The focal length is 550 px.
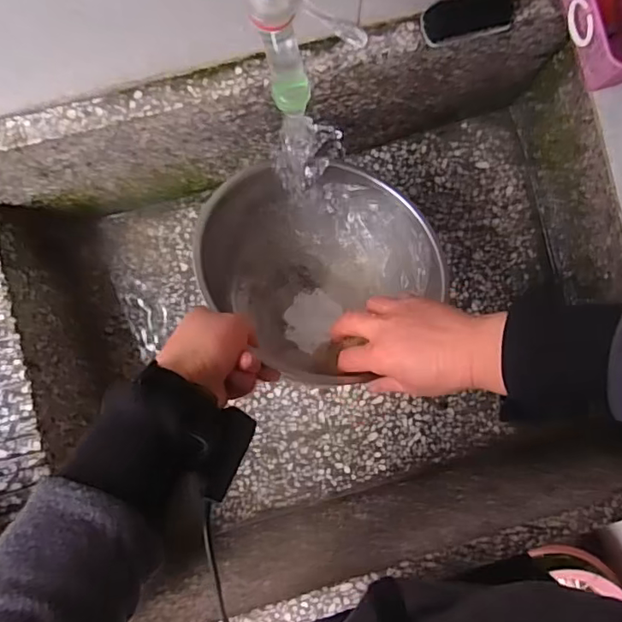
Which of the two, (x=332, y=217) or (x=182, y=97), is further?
(x=332, y=217)

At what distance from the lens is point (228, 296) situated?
557 millimetres

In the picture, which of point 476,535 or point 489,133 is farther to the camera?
point 489,133

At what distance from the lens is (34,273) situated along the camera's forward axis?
0.626 meters

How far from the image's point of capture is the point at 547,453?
0.614 meters

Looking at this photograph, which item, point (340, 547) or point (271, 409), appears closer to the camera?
point (340, 547)

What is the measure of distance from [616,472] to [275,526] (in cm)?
38.9

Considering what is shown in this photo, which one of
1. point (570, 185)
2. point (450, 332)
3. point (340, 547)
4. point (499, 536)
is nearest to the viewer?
point (450, 332)

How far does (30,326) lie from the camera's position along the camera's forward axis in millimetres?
583

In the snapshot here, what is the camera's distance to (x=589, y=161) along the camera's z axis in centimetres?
55.6

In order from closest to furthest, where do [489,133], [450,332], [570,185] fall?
[450,332] < [570,185] < [489,133]

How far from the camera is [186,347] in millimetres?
385

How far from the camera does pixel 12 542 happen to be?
291mm

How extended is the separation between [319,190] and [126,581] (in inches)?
15.72

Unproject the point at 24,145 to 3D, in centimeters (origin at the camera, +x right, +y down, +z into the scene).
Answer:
(-24.1, -13.9, 50.7)

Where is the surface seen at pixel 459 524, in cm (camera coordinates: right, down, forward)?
(14.7, 21.0, 51.3)

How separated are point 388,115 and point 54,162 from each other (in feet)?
1.122

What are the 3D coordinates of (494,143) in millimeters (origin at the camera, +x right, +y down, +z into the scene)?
(230, -208, 673)

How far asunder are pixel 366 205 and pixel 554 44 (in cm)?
24.7

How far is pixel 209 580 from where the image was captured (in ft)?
1.858

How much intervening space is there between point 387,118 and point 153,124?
0.861 feet

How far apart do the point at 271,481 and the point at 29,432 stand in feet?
0.907

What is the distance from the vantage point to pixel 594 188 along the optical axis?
0.557m
